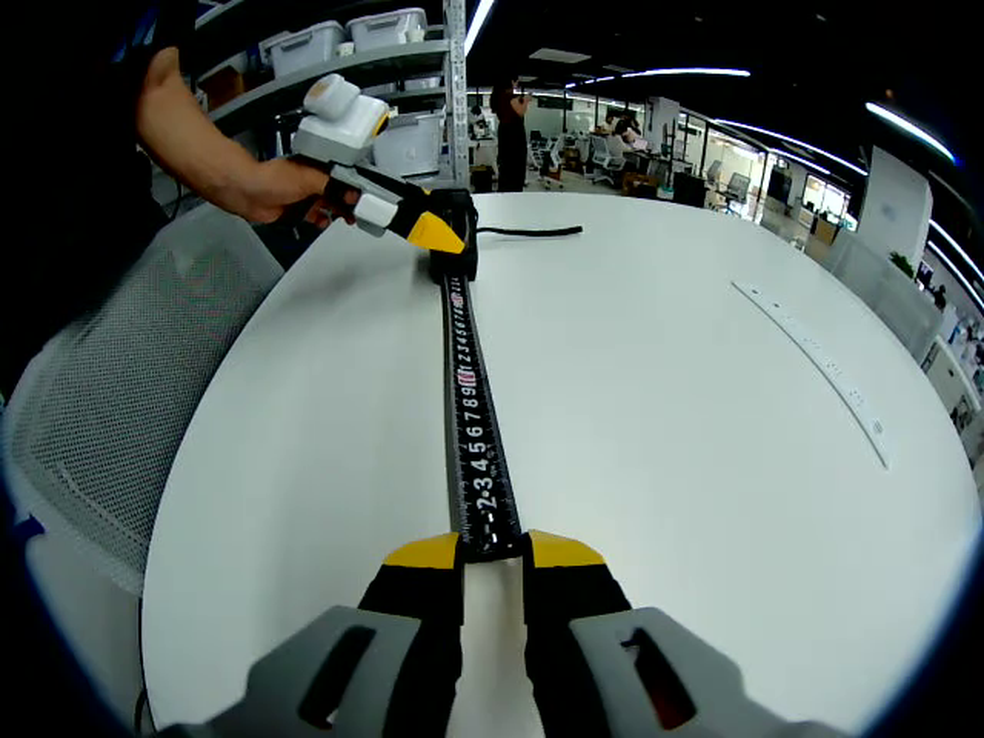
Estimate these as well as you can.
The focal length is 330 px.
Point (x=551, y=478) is 0 centimetres above the work surface.
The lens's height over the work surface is 14 centimetres.
